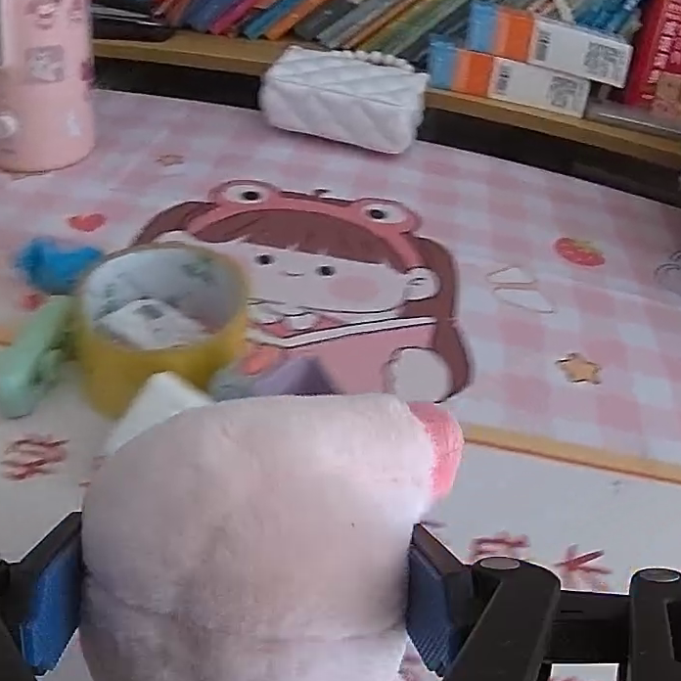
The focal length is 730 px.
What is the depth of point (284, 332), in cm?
37.6
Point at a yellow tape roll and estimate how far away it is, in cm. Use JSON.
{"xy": [205, 286], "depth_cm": 36.1}
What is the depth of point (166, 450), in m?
0.117
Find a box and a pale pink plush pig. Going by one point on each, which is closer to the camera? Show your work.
Box: at (499, 29), depth: about 55.0 cm
Pale pink plush pig: at (249, 528), depth: about 10.8 cm
Compare the depths: 10.8 < 55.0
Closer to the camera: pale pink plush pig
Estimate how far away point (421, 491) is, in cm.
12.1
